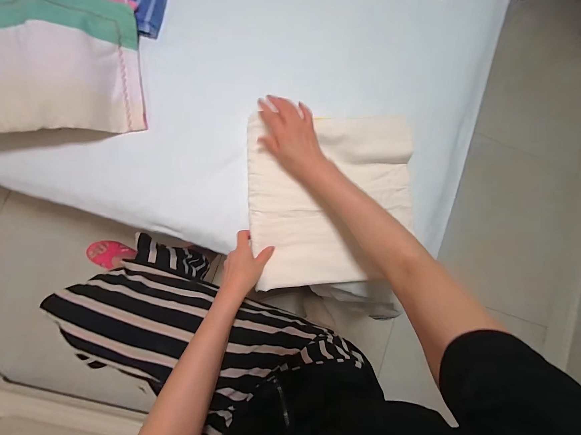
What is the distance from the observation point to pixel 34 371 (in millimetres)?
877

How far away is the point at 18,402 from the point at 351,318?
114.5cm

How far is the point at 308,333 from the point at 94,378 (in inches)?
38.55

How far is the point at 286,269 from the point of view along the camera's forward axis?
19.74 inches

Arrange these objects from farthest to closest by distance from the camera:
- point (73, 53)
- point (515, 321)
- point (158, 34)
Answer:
point (515, 321), point (158, 34), point (73, 53)

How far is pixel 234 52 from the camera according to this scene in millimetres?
588

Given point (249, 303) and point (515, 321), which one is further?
point (515, 321)

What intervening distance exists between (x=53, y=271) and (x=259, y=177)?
3.362ft

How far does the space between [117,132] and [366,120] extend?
1.624 feet

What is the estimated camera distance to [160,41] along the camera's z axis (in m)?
0.52

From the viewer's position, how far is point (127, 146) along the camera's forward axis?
49.4 cm

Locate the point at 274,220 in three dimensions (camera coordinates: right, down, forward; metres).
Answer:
(-0.033, 0.007, 0.500)

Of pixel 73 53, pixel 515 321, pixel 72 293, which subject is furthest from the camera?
pixel 515 321

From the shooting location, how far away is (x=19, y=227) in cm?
93.9

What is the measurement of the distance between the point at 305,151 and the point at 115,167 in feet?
1.23

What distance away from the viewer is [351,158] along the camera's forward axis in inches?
21.11

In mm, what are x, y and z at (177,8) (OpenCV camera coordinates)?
(-242, -448, 534)

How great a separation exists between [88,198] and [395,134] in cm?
62.7

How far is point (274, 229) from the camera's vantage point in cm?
50.0

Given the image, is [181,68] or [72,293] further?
[181,68]

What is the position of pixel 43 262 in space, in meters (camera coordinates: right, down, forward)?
(-0.957, 0.175, 0.963)

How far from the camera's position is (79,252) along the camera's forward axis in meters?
1.00

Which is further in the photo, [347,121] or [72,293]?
[347,121]
